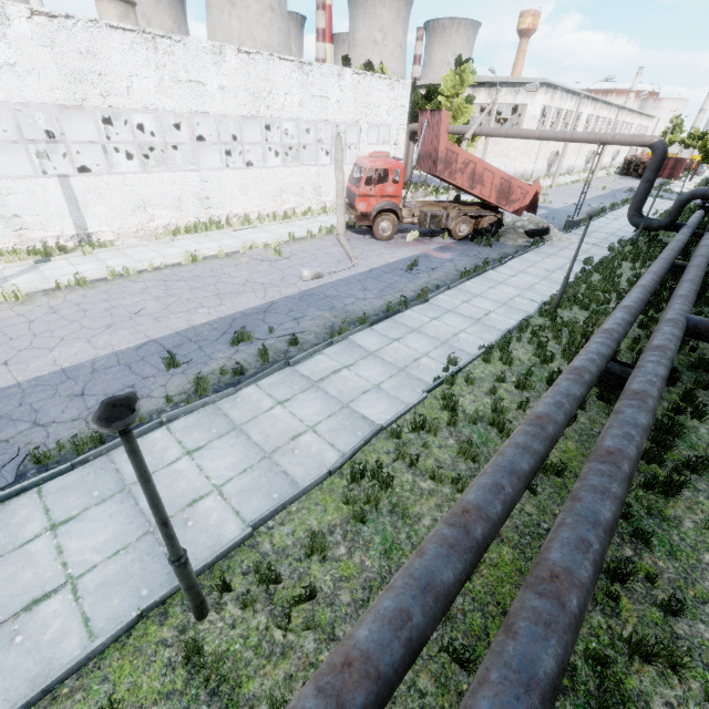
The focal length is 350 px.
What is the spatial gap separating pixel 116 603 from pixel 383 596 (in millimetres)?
3420

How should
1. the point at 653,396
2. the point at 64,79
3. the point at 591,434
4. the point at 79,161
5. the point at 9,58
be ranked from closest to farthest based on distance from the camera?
1. the point at 653,396
2. the point at 591,434
3. the point at 9,58
4. the point at 64,79
5. the point at 79,161

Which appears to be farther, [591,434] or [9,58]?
[9,58]

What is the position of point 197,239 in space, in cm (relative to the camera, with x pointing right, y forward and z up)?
(-767, 1734, 561)

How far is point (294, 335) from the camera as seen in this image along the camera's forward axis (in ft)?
30.9

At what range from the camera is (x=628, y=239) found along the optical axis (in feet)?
70.2

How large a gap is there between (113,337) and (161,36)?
14239 millimetres

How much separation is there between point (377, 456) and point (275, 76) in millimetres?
21444

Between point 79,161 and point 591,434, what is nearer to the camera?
point 591,434

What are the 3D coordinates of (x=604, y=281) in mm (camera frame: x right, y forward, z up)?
(10031, 14234, 2914)

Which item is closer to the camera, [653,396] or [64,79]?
[653,396]

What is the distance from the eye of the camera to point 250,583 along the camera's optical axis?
15.3 ft

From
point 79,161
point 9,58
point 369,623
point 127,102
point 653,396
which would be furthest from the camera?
point 79,161

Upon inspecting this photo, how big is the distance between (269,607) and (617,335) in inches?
355

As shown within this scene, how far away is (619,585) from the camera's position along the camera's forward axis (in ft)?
15.9

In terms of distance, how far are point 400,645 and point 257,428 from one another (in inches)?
182

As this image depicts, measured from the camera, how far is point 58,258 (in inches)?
555

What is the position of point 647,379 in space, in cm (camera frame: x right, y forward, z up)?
(561, 679, -48)

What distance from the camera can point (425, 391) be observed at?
7.99 meters

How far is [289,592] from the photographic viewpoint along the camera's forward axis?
4.59 m

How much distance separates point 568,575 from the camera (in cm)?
369

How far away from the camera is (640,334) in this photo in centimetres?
1120

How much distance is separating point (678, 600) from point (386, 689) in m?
4.06
